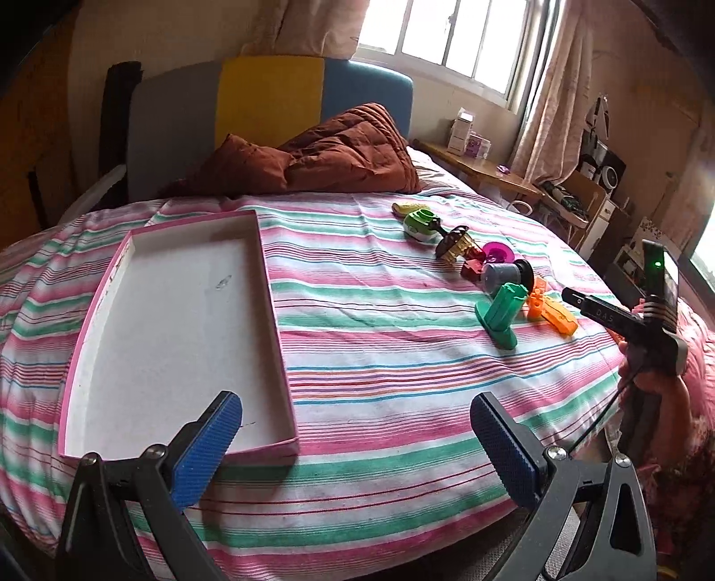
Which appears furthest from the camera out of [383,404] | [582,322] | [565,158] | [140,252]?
[565,158]

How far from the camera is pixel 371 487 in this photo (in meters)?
0.154

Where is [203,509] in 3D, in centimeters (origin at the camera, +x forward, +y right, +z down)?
(12.2, -9.6, 12.5)

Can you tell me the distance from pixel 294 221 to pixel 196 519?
0.377 metres

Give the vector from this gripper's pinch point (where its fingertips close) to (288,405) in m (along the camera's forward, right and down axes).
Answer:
(0.037, -0.043, 0.025)

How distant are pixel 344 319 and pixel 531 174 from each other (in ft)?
5.722

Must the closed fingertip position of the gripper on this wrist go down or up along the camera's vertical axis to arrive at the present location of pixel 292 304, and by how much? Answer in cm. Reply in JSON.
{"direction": "up", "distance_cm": 4.3}

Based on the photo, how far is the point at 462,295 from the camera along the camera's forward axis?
0.332 meters

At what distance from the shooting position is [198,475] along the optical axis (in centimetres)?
6.7

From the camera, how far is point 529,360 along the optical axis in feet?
0.871

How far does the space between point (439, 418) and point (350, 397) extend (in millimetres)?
72

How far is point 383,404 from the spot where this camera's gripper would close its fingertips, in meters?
0.082

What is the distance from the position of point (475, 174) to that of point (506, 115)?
912 mm

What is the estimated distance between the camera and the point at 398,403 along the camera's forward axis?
0.665ft

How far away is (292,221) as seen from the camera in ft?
1.258

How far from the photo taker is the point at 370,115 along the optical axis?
588 mm

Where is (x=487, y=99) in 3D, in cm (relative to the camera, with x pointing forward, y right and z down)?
(113.8, 80.3, -129.1)

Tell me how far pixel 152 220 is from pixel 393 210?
1.352ft

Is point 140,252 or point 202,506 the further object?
point 140,252

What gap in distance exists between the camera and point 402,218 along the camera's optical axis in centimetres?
45.5

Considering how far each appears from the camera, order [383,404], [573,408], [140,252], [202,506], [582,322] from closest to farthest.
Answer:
[202,506] → [383,404] → [573,408] → [140,252] → [582,322]

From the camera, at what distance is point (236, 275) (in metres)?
0.273

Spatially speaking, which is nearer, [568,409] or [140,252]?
[568,409]

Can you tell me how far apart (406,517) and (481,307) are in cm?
25.2

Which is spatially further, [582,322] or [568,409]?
[582,322]

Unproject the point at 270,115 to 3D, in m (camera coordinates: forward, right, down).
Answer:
(0.745, -0.296, -0.687)

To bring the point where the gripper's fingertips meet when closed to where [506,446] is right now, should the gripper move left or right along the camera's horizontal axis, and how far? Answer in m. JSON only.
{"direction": "right", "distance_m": 0.052}
